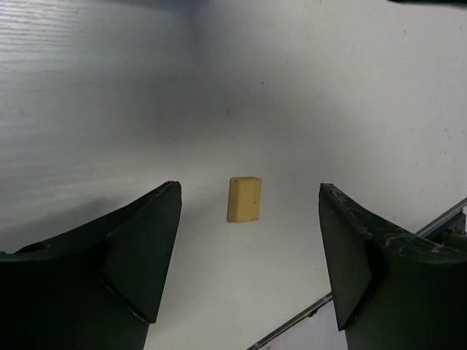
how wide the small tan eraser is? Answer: 2.3 cm
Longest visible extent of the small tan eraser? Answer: 3.4 cm
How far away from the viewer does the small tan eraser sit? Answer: 24.2 cm
